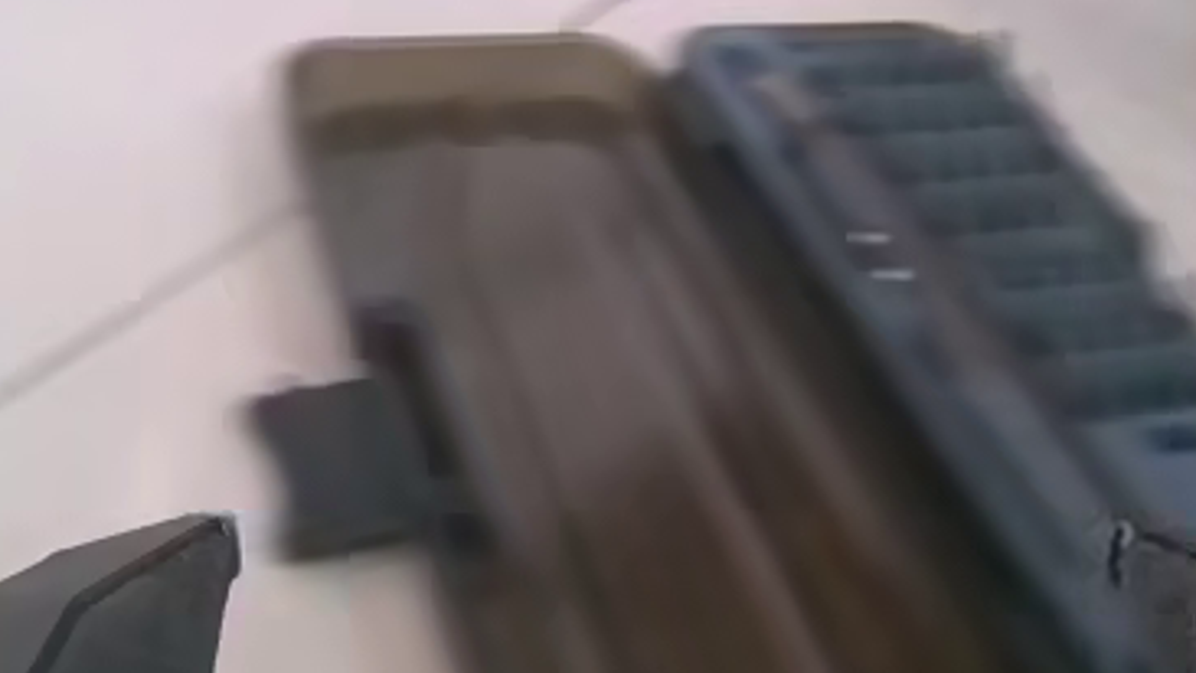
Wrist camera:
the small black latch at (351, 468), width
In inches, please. about 0.9 inches
